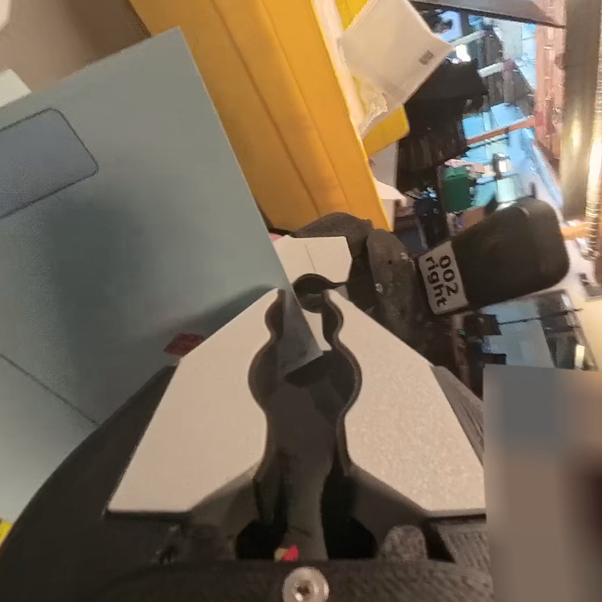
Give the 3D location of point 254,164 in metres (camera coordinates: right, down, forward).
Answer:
(-0.035, -0.101, 0.297)

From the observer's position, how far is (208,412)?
81mm

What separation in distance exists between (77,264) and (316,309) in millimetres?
122

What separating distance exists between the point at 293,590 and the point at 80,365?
0.120 metres

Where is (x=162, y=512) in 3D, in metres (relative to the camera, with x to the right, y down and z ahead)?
(-0.023, 0.035, 0.061)

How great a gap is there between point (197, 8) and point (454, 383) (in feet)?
0.802

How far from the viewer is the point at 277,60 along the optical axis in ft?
0.769

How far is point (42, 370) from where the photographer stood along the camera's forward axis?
0.443 ft

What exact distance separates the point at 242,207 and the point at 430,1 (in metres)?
0.869

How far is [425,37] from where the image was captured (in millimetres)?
360

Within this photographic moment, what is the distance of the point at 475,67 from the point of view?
6.250ft

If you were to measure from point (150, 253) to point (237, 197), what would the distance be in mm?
34

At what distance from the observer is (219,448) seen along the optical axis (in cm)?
7.2

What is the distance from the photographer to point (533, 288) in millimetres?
184

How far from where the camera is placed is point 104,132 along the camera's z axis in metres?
0.111

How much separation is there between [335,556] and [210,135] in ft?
1.010

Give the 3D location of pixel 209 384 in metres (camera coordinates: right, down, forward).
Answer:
(-0.021, 0.020, 0.089)

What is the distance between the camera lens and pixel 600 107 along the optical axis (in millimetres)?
5018
